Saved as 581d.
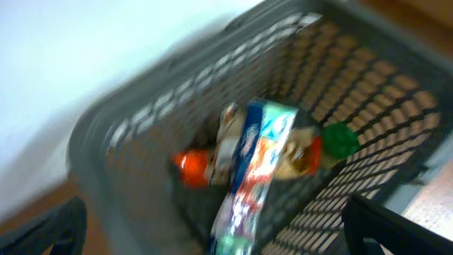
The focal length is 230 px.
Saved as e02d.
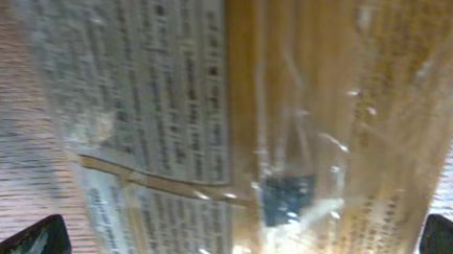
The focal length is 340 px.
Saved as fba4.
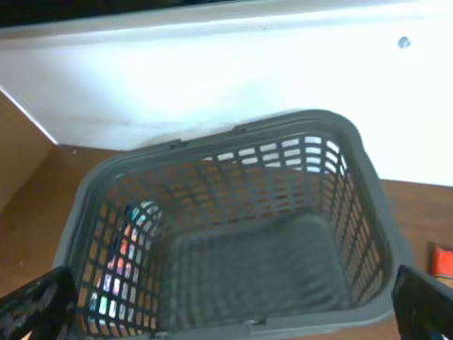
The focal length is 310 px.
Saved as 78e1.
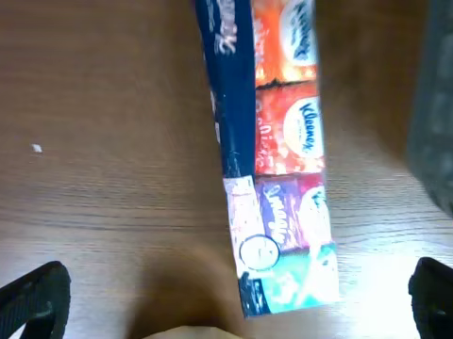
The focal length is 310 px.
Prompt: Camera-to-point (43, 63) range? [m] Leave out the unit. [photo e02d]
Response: 0.054

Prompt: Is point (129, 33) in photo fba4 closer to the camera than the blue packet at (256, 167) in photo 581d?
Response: no

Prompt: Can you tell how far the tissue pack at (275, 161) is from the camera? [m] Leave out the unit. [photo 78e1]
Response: 0.186

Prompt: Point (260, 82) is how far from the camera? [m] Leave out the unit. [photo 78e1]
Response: 0.174

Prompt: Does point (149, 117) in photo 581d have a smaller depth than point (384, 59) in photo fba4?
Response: yes

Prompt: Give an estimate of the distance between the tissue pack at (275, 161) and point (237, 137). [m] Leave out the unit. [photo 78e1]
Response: 0.027

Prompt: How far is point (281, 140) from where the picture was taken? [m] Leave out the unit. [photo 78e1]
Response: 0.183

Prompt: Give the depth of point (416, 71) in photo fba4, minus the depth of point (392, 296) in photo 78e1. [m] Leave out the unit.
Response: 0.172

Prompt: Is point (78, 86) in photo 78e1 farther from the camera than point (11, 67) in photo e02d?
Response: yes

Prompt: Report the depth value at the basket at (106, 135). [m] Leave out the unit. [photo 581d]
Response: 0.276

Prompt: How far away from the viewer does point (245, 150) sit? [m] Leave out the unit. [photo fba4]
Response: 0.527

